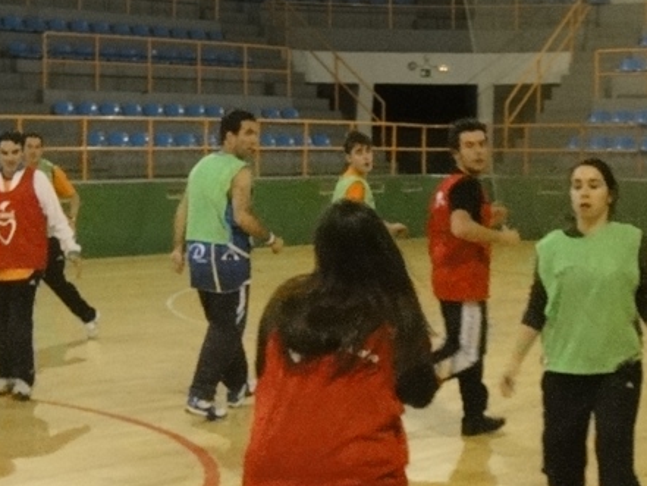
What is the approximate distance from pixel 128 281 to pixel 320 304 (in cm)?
1488

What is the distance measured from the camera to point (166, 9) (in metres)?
30.0

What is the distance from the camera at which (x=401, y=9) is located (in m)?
31.9

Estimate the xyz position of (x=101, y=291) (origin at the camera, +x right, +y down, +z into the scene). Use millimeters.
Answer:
(-2445, 537, 17653)

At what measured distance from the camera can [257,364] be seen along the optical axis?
167 inches

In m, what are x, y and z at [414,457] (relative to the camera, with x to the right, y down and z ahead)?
(0.50, 1.18, 8.73)

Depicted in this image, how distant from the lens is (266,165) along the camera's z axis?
83.2 ft

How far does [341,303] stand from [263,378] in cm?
31

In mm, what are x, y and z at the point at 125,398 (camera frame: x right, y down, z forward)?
(-1315, 1033, 10577)

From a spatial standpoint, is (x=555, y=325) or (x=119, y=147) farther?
(x=119, y=147)

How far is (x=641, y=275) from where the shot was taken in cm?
619

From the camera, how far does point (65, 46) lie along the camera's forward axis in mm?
26252

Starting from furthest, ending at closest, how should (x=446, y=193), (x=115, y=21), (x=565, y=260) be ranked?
(x=115, y=21), (x=446, y=193), (x=565, y=260)

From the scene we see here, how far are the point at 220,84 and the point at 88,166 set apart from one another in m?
5.45

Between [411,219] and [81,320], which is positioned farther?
[411,219]

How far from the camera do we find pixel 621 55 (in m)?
28.6

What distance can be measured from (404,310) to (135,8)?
26018mm

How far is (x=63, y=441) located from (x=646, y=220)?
17.0 metres

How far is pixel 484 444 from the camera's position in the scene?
29.8 feet

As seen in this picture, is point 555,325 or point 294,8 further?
point 294,8

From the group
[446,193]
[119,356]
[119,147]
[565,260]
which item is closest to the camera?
[565,260]

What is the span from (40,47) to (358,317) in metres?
22.6

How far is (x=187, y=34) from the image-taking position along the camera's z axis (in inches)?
1141
